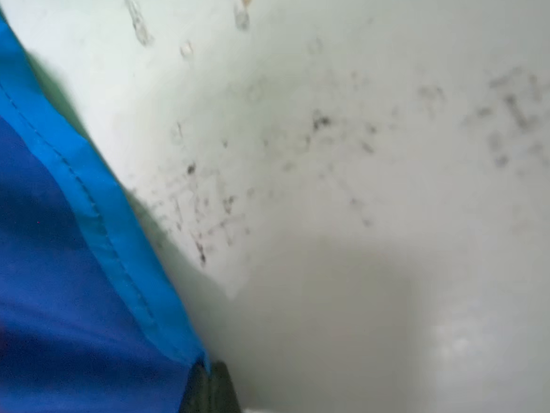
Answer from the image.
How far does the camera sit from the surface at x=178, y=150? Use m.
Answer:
0.089 metres.
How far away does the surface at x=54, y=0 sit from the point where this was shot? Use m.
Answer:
0.086 metres.
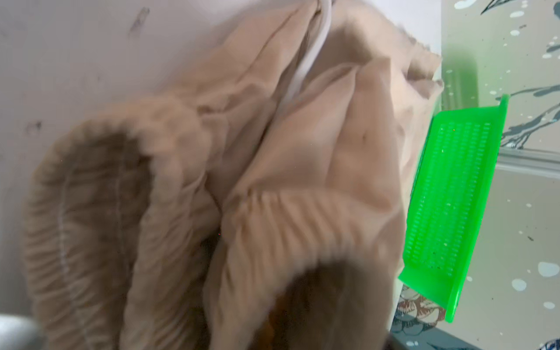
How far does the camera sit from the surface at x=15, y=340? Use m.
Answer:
0.075 metres.
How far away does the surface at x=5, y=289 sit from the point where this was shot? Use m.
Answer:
0.070 metres.
